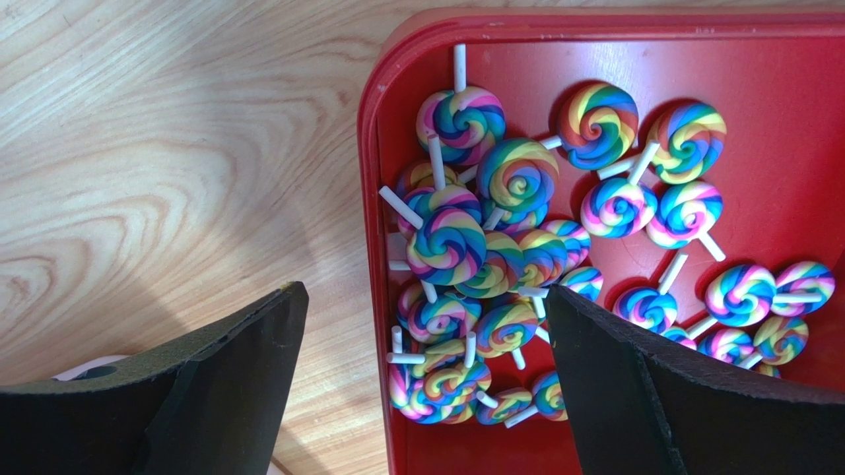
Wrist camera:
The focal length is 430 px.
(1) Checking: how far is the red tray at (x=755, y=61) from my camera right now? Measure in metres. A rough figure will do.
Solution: About 0.13 meters.
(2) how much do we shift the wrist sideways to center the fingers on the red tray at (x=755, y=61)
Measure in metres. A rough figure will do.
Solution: That's 0.10 meters to the right.
